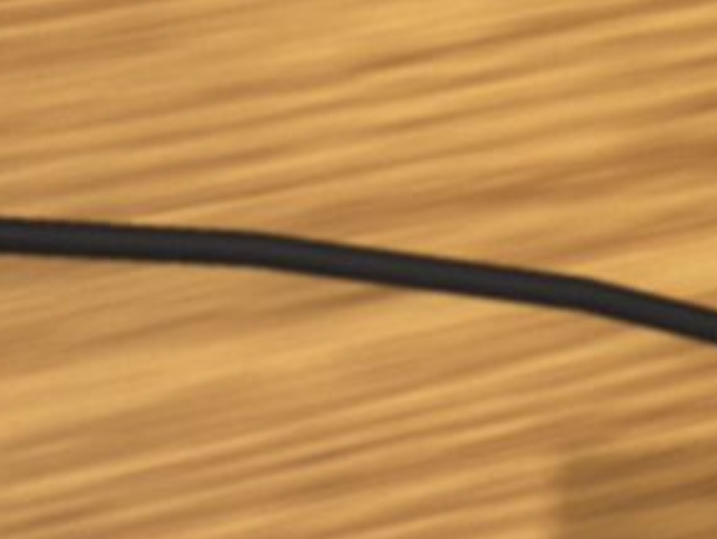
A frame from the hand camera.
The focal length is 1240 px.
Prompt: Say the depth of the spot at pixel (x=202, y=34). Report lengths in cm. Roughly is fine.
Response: Depth: 16 cm.

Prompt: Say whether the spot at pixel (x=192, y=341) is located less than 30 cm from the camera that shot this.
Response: Yes.

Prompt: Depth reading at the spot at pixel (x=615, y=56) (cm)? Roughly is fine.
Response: It's 16 cm away.

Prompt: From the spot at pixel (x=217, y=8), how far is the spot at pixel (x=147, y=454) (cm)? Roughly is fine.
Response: Straight line: 6 cm.

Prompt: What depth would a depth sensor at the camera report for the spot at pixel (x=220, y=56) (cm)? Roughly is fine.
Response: 16 cm from the camera.

